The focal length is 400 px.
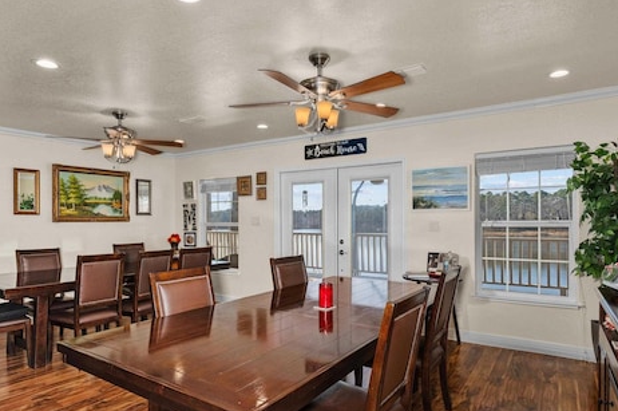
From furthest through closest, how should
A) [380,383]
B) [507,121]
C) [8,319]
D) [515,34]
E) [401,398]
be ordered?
[507,121] > [8,319] > [515,34] > [401,398] > [380,383]

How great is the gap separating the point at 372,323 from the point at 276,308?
62cm

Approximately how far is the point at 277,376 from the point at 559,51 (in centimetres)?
292

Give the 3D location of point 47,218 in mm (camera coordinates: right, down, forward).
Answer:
(-3599, 194, 5440)

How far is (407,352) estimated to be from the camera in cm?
171

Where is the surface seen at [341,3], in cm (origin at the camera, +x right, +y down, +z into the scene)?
(17, -108, 224)

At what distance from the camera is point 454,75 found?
334cm

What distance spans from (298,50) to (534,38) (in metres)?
1.52

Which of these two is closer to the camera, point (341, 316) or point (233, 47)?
point (341, 316)

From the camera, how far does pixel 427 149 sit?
4588 millimetres

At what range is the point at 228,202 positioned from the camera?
6.40m

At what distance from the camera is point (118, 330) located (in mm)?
1824

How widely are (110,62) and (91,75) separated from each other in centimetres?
38

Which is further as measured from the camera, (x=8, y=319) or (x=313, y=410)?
(x=8, y=319)

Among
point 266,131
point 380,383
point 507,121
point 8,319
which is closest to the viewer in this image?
point 380,383

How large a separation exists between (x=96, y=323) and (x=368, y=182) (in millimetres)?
3358

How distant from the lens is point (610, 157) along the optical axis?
9.96 feet

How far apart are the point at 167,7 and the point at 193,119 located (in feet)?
8.14

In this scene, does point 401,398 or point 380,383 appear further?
point 401,398

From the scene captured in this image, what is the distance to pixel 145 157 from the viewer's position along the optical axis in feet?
21.6

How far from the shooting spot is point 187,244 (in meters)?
6.82

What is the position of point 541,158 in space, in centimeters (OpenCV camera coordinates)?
(229, -45, 408)

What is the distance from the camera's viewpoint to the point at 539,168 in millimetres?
4082
